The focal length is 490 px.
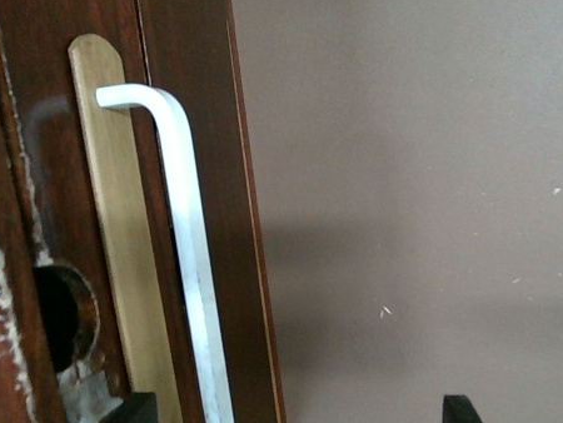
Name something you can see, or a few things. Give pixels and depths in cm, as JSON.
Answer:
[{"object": "drawer", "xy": [195, 245], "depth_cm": 19.7}, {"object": "brass-coloured backplate", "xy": [115, 258], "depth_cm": 19.6}]

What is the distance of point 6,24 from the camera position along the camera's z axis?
0.165 metres

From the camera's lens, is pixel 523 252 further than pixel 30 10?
Yes

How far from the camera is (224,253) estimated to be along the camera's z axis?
0.972ft

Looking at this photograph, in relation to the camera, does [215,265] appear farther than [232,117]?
No

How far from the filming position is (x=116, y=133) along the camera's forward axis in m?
0.203

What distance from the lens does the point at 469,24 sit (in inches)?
11.47

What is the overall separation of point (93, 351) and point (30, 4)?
122 millimetres

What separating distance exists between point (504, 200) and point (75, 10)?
0.824ft

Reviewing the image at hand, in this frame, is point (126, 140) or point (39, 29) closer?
point (39, 29)

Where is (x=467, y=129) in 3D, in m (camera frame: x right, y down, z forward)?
(0.117, -0.052, 0.299)

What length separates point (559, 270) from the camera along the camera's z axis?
0.953 feet

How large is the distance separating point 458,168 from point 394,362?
142 millimetres

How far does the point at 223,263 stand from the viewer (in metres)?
0.293

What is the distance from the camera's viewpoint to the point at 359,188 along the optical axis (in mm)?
326

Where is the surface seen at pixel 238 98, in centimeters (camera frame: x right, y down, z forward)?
(-2.8, -7.6, 33.7)

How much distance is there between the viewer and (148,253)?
21.5 cm
